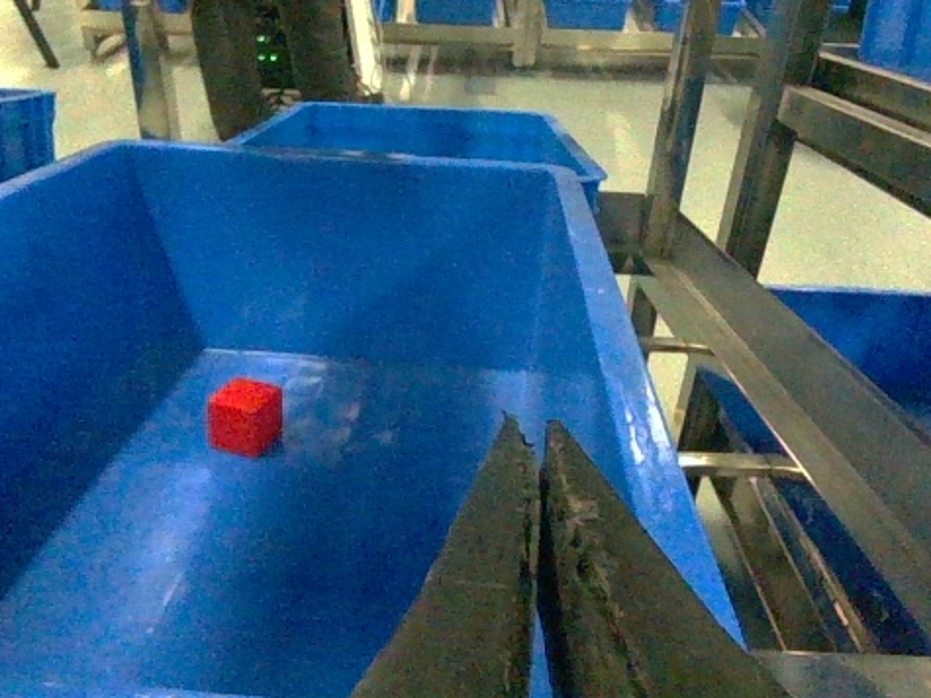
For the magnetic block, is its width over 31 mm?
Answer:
yes
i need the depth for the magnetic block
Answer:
502 mm from the camera.
